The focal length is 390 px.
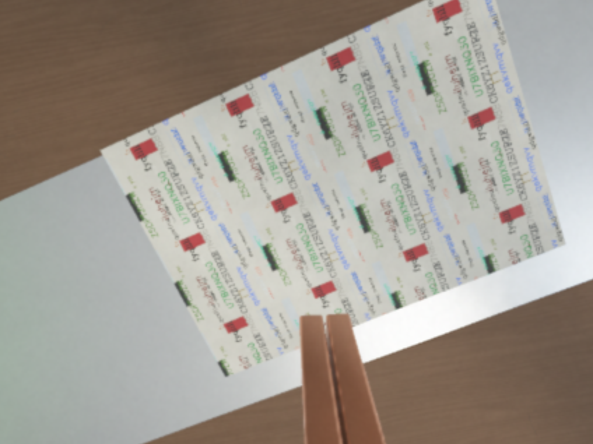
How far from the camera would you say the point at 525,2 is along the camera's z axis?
0.262 meters

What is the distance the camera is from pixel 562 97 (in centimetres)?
27.9

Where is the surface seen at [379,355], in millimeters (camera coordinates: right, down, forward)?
(70, 112, 333)

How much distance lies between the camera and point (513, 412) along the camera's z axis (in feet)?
1.148

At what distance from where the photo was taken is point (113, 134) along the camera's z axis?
0.284 metres

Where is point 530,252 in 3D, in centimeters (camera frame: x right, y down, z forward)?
(18.4, 2.3, 31.0)

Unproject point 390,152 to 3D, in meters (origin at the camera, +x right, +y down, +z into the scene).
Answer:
(0.070, -0.051, 0.288)

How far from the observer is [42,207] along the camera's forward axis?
29.7 centimetres

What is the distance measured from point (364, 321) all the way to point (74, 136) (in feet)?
0.870

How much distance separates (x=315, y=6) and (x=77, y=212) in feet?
0.760

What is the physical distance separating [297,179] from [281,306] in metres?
0.105

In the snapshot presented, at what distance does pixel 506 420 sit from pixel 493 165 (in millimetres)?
230

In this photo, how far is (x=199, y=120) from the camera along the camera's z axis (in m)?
0.281

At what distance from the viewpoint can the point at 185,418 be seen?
34.9 centimetres

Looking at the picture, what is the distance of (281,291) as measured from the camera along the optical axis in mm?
317

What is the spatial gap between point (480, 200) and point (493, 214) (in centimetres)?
1.6

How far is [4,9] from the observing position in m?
0.261
